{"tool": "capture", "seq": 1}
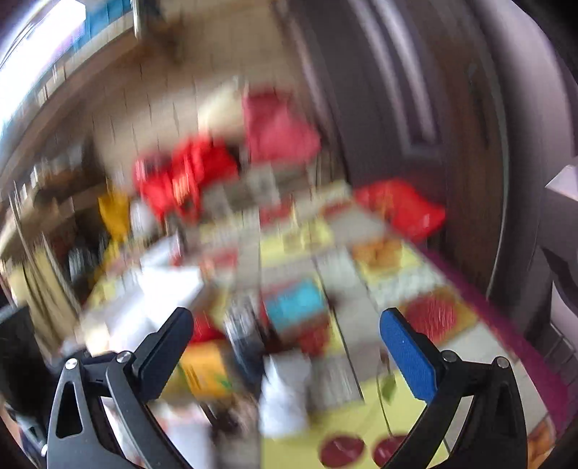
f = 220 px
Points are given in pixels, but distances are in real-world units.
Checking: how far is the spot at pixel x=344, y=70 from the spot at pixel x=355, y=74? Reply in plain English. It's about 4.6 centimetres.
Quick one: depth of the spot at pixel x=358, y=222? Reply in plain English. Maybe 47.9 centimetres.
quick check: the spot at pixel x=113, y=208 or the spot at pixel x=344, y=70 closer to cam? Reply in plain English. Looks like the spot at pixel x=344, y=70.
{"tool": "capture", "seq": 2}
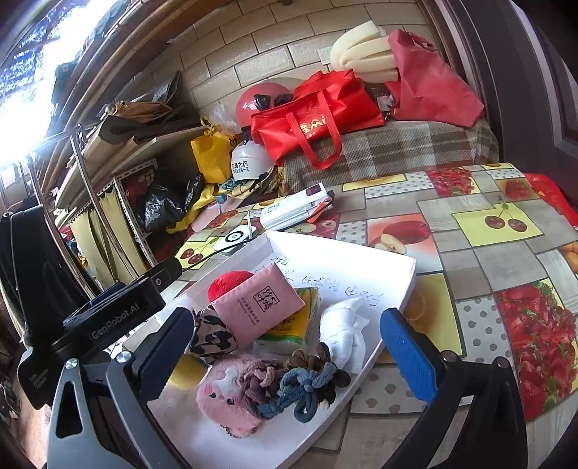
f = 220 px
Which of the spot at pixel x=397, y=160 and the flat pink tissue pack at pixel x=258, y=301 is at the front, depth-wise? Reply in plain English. The flat pink tissue pack at pixel x=258, y=301, by the look of it.
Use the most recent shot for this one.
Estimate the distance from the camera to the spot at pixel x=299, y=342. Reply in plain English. I'd say 18.5 centimetres.
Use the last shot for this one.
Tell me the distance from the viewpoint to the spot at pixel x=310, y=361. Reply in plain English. Looks like 14.5 centimetres.
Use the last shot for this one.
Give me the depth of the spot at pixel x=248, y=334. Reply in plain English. Its depth is about 18.8 centimetres.
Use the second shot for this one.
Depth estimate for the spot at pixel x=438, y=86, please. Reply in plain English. Its depth is about 39.6 centimetres.
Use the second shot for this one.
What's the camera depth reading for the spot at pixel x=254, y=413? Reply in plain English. Roughly 12.4 centimetres from the viewpoint.
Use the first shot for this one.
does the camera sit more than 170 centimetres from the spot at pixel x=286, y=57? no
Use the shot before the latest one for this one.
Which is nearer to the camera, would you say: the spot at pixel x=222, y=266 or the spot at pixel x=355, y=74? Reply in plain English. The spot at pixel x=222, y=266 is the nearer one.
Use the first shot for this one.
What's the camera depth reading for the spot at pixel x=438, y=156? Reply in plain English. The depth is 49.6 centimetres.
